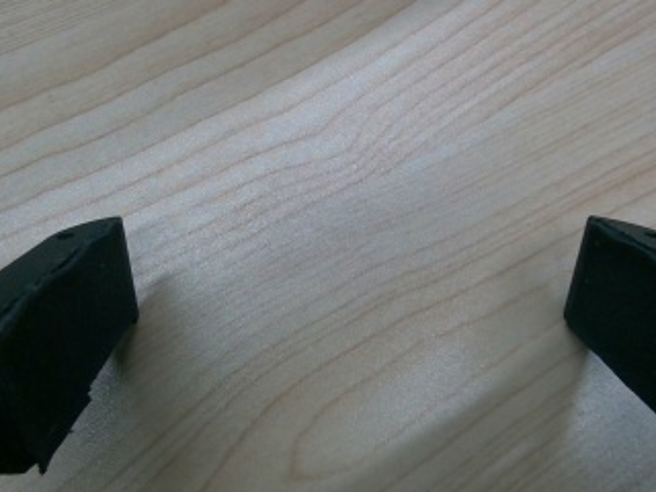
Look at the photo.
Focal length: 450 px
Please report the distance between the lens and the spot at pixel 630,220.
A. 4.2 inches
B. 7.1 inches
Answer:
A
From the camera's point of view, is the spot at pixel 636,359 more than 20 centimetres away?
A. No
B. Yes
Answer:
A
